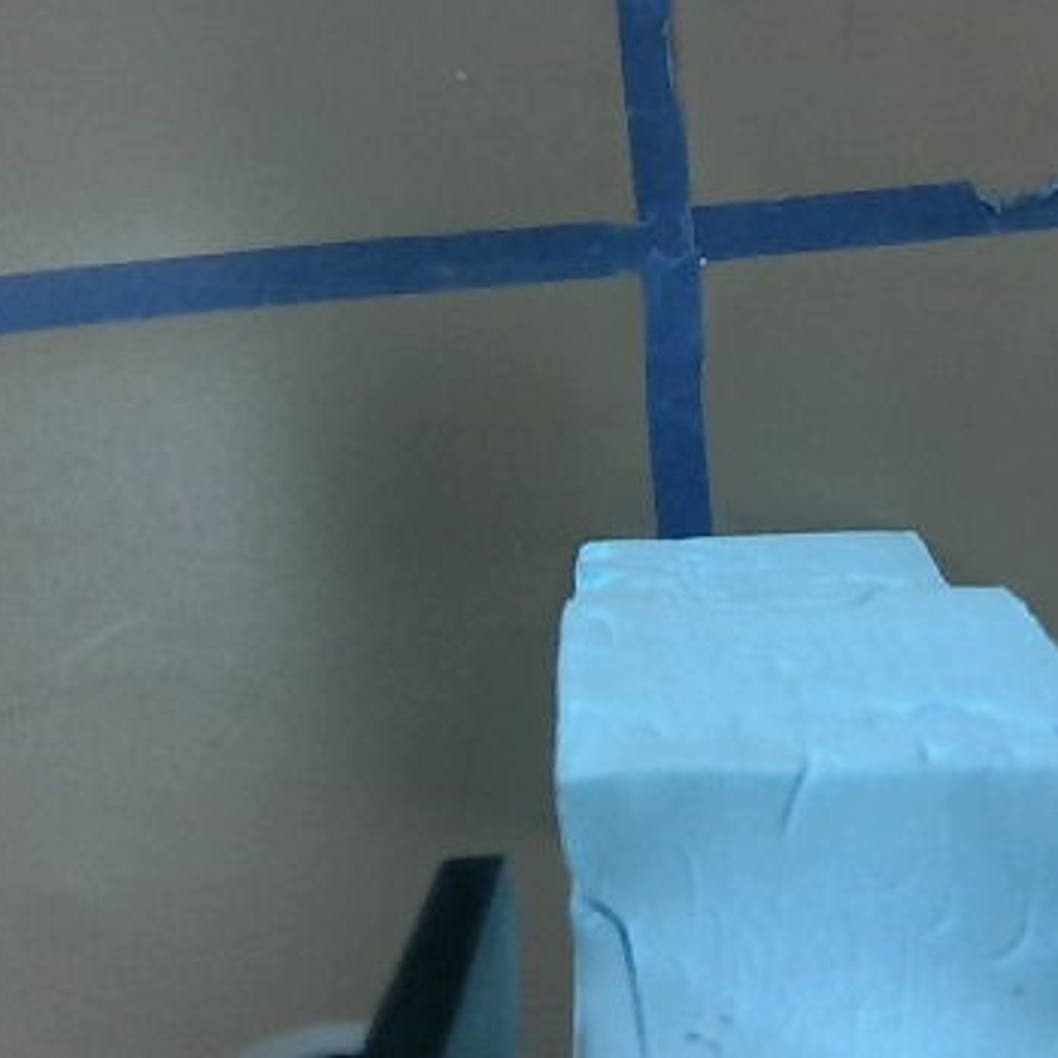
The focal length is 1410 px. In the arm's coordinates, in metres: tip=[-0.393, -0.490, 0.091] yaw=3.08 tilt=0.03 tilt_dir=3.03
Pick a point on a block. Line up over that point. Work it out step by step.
Block: pixel (853, 804)
Where the gripper would land: (826, 912)
Gap right in the image ≈ 0.002 m
Gap up in the image ≈ 0.019 m
Image right, in the arm's axes = (cos(yaw), sin(yaw)) = (cos(3.08), sin(3.08)) = (-0.998, 0.062)
Image up, in the arm's axes = (-sin(yaw), cos(yaw)) = (-0.062, -0.998)
Move = gap right · image right + gap up · image up = 0.002 · (-0.998, 0.062) + 0.019 · (-0.062, -0.998) = (-0.003, -0.019) m
Target = tip + move = (-0.393, -0.490) + (-0.003, -0.019) = (-0.396, -0.509) m
Length of the move = √((-0.003)² + (-0.019)²) = 0.019 m
Already lined up (within 0.02 m)? 0.019 < 0.02, so yes
